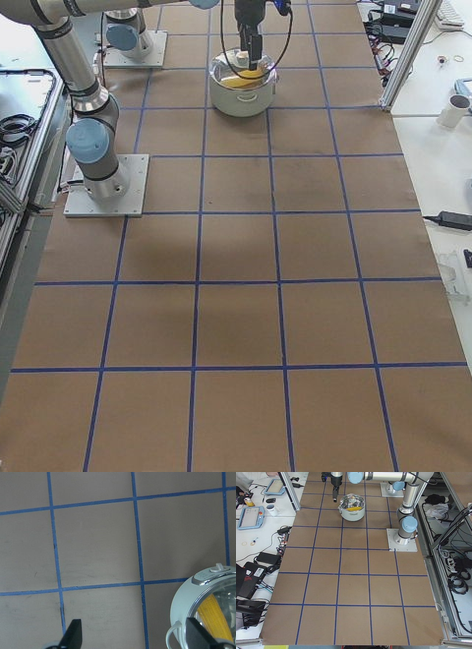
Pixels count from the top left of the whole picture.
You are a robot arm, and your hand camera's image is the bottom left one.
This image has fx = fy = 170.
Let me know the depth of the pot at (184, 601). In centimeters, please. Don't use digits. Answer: thirty-nine centimetres
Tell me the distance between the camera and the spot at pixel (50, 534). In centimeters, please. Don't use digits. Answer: fifty centimetres
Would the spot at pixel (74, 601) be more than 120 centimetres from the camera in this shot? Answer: no
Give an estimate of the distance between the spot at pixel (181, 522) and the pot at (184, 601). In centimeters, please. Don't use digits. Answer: twenty-two centimetres
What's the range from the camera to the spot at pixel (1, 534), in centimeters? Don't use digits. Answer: fifty centimetres
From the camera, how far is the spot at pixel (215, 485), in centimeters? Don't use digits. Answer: forty-six centimetres
